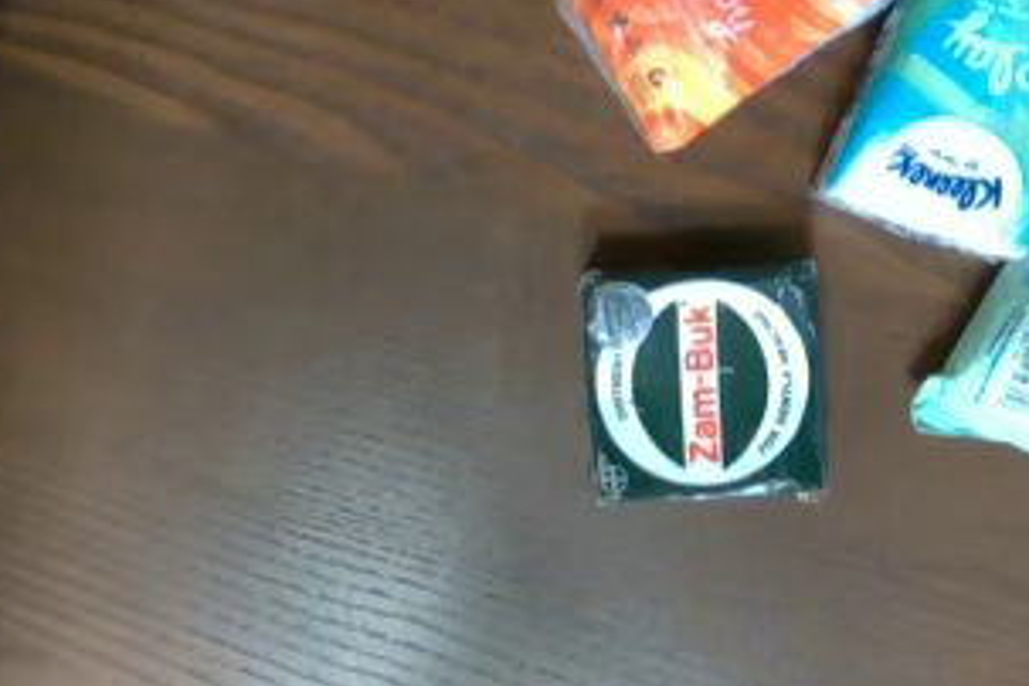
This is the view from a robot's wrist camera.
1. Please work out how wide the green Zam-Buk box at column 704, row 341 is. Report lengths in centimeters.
Best guess: 6.0cm.
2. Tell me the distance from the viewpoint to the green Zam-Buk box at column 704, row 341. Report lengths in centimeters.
The green Zam-Buk box at column 704, row 341 sits about 29.3cm away.
